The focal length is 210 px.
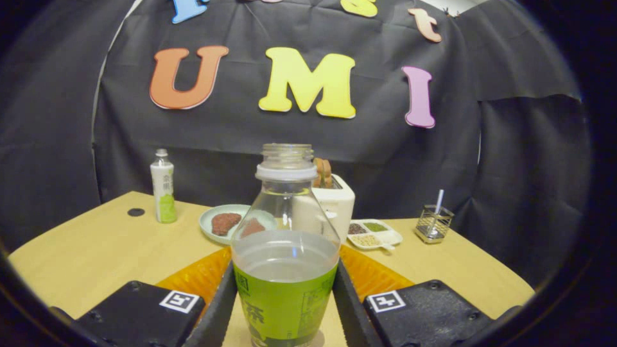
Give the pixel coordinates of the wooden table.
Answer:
(83, 255)

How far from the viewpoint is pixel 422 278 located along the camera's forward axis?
12.30 inches

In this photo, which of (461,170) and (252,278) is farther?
(461,170)

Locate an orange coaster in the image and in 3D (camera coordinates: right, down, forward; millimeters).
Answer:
(192,278), at (-62, 69, 87)

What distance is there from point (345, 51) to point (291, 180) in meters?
0.79

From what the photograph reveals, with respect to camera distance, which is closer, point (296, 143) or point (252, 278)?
point (252, 278)

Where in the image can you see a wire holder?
(433, 223)

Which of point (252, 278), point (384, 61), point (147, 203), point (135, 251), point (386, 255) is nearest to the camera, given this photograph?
point (252, 278)

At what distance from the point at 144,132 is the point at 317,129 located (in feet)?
2.09

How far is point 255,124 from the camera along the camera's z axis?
2.119 feet

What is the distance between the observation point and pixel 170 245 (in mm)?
340

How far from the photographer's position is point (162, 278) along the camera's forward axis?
0.23 m

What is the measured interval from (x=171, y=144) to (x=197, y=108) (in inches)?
6.82

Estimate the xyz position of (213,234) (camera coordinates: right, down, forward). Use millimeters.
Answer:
(-213, 164, 419)

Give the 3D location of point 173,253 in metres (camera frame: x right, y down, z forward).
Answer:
(-0.258, 0.188, 0.313)

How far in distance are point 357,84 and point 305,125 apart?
274 mm

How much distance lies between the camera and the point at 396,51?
0.67 meters

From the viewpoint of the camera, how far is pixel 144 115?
550mm

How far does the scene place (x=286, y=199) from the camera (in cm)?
10.6

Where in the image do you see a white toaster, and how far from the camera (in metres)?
(336, 201), 0.375 metres

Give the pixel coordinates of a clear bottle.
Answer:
[285, 287]

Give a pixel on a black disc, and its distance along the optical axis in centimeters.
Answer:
(135,211), 42.8 centimeters

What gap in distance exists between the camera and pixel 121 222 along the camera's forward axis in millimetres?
342
